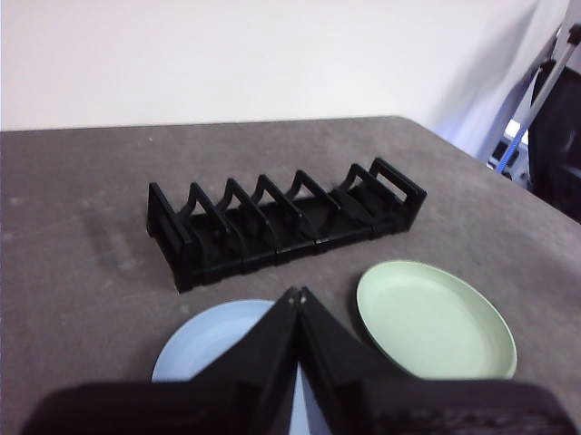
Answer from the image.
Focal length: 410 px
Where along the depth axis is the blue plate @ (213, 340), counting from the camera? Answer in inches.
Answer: I'd estimate 16.8 in.
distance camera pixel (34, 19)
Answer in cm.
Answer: 57.6 cm.
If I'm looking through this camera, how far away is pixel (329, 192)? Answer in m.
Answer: About 0.700 m.
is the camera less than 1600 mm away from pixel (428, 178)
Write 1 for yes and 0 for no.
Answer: 1
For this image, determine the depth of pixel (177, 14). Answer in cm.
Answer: About 68.0 cm.
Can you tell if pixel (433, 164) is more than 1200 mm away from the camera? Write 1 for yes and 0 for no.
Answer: 0
